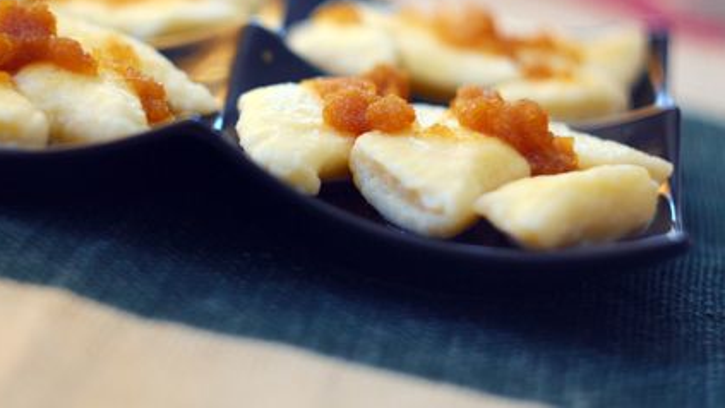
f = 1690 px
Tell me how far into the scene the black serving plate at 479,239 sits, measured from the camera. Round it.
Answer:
Approximately 40 centimeters
